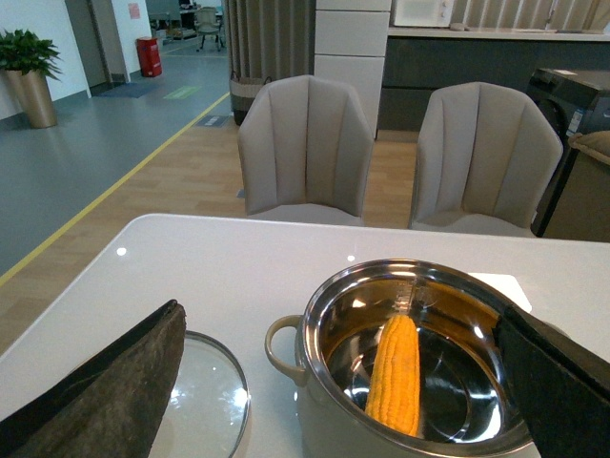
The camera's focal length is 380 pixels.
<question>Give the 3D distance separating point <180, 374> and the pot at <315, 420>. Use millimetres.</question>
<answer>Approx. 223 millimetres</answer>
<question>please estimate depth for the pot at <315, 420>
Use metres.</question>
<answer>Approx. 0.346 metres</answer>
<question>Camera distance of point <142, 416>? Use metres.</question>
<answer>Approx. 0.079 metres</answer>
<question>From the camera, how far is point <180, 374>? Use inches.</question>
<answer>Approx. 19.3 inches</answer>
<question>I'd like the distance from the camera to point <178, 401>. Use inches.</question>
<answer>Approx. 18.0 inches</answer>
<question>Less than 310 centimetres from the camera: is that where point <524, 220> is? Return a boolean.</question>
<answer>True</answer>
